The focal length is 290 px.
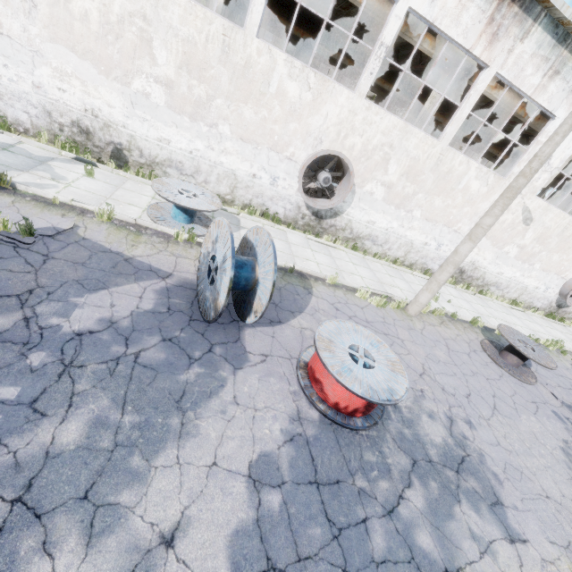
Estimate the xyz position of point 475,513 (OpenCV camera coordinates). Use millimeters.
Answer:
(3289, 3939, 4953)

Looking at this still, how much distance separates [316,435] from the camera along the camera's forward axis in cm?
491

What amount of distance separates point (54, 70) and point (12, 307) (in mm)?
8379

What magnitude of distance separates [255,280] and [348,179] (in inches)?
301

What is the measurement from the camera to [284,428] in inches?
188

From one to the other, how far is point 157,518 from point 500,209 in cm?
1046

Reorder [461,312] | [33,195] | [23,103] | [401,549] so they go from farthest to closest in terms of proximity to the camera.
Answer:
[461,312], [23,103], [33,195], [401,549]

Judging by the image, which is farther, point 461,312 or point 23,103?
point 461,312

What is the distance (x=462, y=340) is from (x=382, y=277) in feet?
12.4

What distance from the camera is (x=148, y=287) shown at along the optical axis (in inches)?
241

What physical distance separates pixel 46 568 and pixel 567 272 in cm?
2375

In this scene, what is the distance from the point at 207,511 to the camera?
11.4 feet

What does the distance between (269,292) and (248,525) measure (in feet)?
11.0

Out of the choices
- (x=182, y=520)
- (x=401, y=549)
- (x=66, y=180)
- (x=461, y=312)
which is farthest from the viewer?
(x=461, y=312)

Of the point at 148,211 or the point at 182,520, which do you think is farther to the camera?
the point at 148,211

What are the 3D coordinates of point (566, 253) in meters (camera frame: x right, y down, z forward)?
(15.61, -1.82, 15.93)

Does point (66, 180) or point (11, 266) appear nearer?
point (11, 266)

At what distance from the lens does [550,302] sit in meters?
18.2

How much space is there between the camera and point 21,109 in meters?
9.04

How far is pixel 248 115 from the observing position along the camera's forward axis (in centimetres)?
999

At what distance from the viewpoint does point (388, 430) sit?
564cm

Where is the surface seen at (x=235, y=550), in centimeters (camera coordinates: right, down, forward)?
(-58, 305, 329)

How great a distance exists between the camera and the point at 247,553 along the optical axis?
10.9 feet
